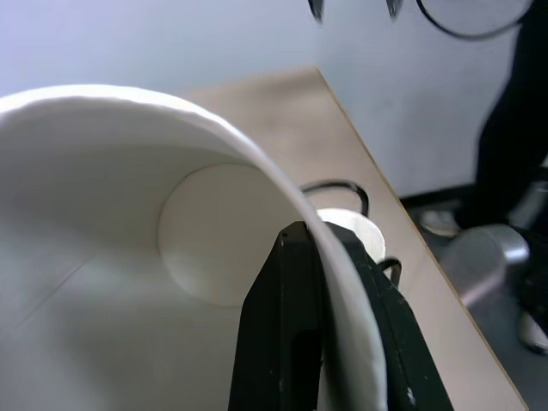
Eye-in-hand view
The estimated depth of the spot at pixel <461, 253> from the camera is 0.451 m.
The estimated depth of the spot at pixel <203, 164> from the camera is 0.111 m.
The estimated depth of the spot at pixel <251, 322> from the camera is 0.062 m.
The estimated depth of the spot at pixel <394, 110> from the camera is 0.892 m.
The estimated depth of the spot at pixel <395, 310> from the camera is 0.064 m.
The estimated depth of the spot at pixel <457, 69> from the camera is 0.832 m.
